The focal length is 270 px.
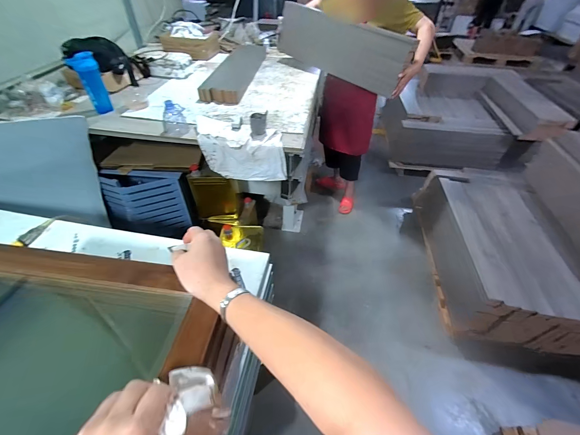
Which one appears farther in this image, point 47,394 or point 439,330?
point 439,330

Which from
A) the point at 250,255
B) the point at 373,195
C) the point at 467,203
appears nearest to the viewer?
the point at 250,255

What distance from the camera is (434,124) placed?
2.401 metres

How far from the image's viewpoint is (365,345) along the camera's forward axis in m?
1.469

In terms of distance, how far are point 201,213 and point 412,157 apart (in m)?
1.971

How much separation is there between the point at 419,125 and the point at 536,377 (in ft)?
6.219

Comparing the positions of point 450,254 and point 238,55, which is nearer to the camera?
point 450,254

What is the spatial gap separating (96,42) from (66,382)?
1.489m

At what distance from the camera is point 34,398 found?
2.711 ft

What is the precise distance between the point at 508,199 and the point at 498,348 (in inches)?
32.66

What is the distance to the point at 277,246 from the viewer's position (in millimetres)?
1765

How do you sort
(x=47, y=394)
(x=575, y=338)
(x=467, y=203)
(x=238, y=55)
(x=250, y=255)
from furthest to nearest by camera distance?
(x=238, y=55) → (x=467, y=203) → (x=575, y=338) → (x=47, y=394) → (x=250, y=255)

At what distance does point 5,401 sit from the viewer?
2.401 ft

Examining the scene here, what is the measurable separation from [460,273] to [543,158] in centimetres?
105.4

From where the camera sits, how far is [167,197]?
1.449 metres

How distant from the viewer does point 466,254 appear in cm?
132.2

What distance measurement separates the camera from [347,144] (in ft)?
5.836

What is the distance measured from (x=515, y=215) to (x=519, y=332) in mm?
645

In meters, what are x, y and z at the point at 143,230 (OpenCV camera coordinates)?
(-0.780, 0.068, 1.449)

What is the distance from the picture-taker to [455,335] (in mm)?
1355

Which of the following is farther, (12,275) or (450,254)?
(450,254)

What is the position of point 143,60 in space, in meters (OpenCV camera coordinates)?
(-0.804, -0.861, 1.496)

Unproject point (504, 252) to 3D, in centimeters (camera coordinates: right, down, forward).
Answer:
(103.6, 17.0, 131.8)
